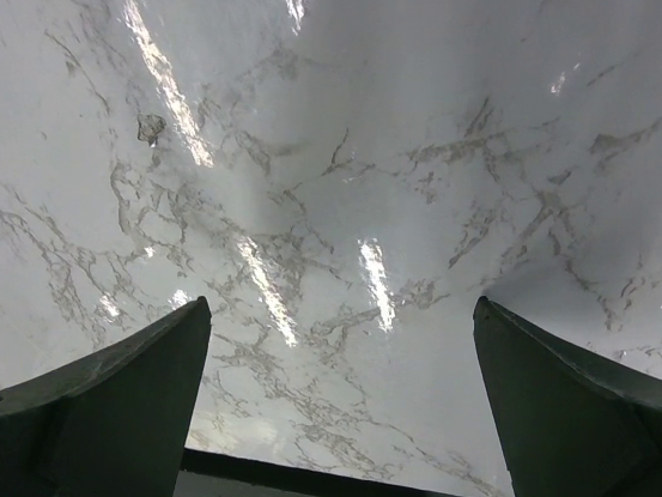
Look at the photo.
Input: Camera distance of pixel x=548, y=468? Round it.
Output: 9 centimeters
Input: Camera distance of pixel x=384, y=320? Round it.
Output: 17 centimeters
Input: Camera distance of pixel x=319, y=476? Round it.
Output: 30 centimeters
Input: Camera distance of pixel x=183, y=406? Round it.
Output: 13 centimeters
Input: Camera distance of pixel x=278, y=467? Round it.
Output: 30 centimeters
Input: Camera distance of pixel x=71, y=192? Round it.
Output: 17 centimeters
